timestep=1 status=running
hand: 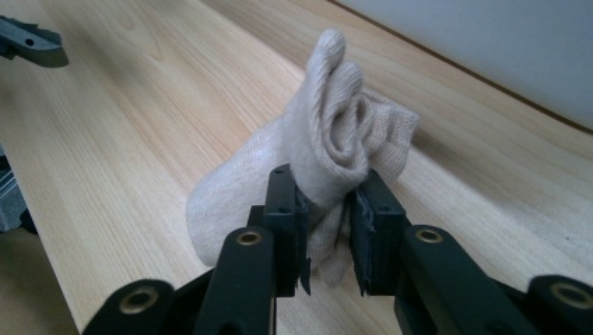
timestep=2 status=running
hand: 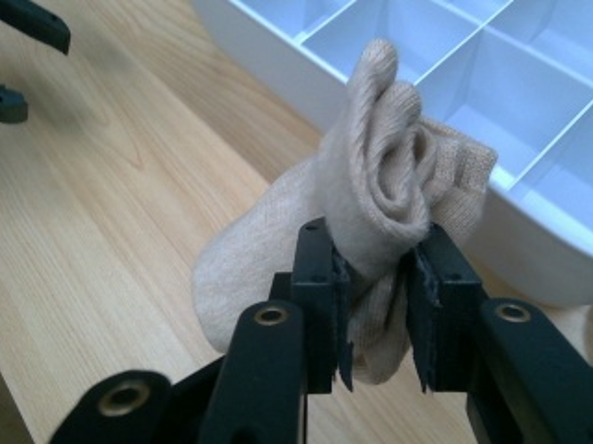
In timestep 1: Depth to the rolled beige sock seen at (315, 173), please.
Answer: 7.9 cm.
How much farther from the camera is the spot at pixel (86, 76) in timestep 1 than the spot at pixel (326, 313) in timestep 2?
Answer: 14.8 cm.
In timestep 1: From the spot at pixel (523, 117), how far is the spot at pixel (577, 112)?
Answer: 1.7 cm.
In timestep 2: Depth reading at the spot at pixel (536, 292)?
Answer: 17.0 cm.
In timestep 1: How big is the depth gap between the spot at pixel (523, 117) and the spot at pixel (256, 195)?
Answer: 3.6 cm.
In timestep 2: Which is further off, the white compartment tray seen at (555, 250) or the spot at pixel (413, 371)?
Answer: The spot at pixel (413, 371).
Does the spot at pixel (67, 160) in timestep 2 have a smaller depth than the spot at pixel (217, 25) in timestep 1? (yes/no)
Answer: No.
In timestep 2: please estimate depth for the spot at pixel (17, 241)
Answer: 26.5 cm.
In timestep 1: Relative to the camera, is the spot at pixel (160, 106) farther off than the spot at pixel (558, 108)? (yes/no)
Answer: Yes.
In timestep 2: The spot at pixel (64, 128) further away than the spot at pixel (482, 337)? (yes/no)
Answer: Yes.
